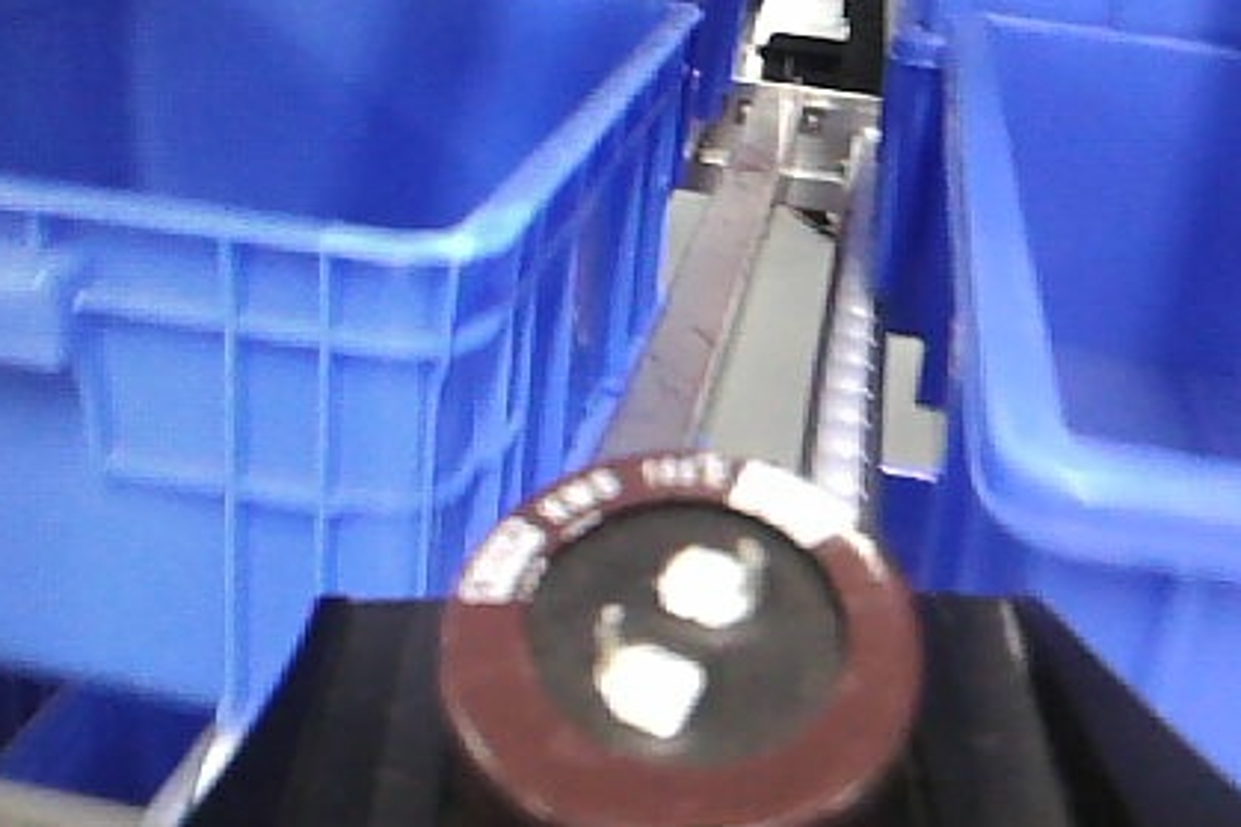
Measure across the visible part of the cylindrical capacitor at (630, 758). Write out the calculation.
Physical span ≈ 2.4 cm
Endpoints: (463, 758), (898, 758)
Apparent span = 898 - 463 = 435 px
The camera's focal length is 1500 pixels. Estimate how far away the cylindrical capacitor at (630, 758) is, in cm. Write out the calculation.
Depth = focal length · physical span / apparent span = 1500 · 2.4 / 435 = 8.3 cm
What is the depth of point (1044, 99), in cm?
71.4
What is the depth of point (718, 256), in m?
0.893
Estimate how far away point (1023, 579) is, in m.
0.326
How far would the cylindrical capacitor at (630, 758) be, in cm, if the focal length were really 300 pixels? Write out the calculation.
Depth = focal length · physical span / apparent span = 300 · 2.4 / 435 = 1.7 cm
